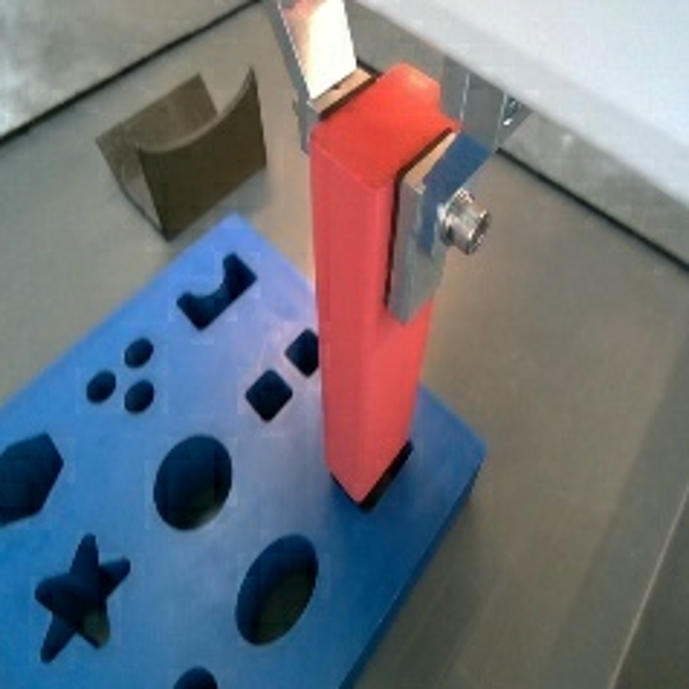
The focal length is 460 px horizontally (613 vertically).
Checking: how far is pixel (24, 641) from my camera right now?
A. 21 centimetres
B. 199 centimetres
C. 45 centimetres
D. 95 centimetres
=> A. 21 centimetres
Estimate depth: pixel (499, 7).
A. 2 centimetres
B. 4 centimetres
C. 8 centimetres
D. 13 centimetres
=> C. 8 centimetres
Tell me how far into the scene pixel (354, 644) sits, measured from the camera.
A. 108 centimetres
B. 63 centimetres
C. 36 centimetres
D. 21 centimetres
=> D. 21 centimetres
